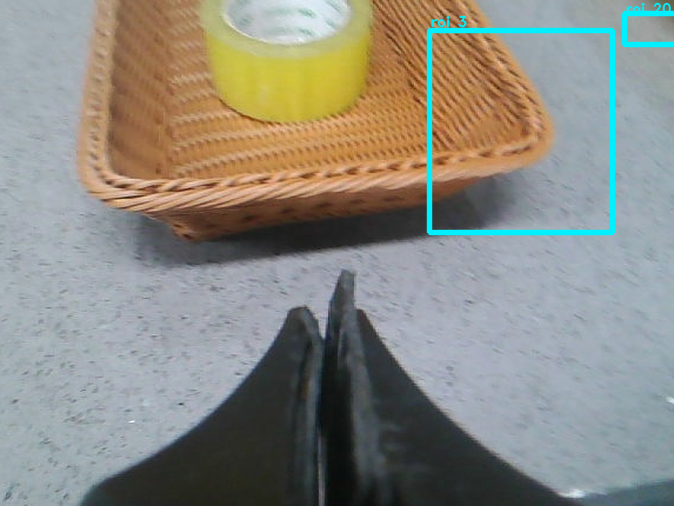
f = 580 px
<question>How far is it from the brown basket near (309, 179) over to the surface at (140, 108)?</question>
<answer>Around 0.138 m</answer>
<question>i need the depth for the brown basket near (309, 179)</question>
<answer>Around 0.269 m</answer>
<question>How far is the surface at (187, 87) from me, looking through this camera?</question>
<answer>Around 0.399 m</answer>
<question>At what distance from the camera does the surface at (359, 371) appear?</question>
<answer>Around 0.087 m</answer>
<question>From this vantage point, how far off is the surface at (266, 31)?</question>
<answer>Around 0.389 m</answer>
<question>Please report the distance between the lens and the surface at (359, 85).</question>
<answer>Around 0.381 m</answer>
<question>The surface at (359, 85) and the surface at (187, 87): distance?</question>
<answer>Around 0.121 m</answer>
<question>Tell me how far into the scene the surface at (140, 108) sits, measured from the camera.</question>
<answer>Around 0.342 m</answer>
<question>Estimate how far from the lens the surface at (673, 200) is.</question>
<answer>Around 0.360 m</answer>
